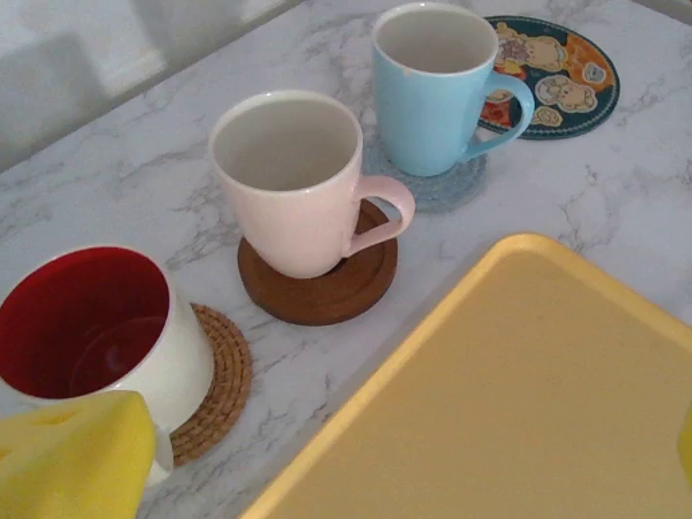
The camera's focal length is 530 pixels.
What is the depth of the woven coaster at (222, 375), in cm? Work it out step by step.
Physical size ≈ 8.3 cm
Edge pixels: (203, 453), (226, 317)
Size in the image = √((226 - 203)² + (453 - 317)²) = 138 px
Depth = focal length × physical size / size in the image = 530 × 8.3 / 138 = 31.9 cm
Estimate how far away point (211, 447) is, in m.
0.295
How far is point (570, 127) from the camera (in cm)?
45.9
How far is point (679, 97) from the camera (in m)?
0.496
